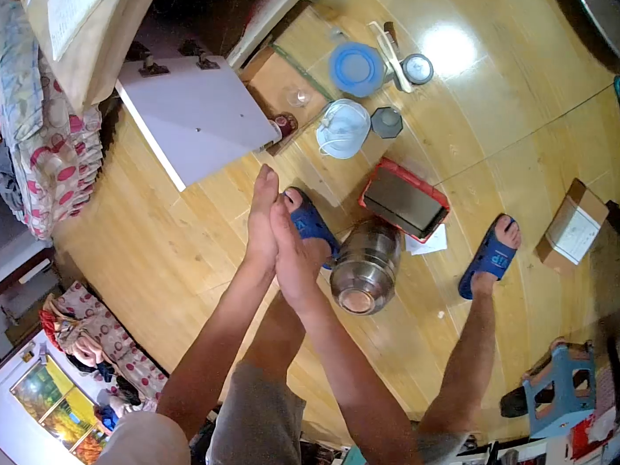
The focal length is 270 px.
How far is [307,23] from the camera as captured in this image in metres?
0.507

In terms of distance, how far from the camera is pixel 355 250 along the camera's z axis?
2.044 ft

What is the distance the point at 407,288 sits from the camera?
2.636ft

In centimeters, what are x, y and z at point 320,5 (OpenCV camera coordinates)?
(4.4, -53.1, 47.3)

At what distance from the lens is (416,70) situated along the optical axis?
47.1 cm

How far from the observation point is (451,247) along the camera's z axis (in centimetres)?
68.0

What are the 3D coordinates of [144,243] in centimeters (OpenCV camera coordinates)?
(-96.9, 6.8, 138.7)

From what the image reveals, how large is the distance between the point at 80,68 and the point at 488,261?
897 mm

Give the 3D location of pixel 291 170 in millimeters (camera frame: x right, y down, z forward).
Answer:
(-50, -172, 737)

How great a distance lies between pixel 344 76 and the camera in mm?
341

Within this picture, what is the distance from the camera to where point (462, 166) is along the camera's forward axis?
550 millimetres

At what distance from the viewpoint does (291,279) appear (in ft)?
0.953

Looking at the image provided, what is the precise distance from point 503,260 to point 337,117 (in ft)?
1.813

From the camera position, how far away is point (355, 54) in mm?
322
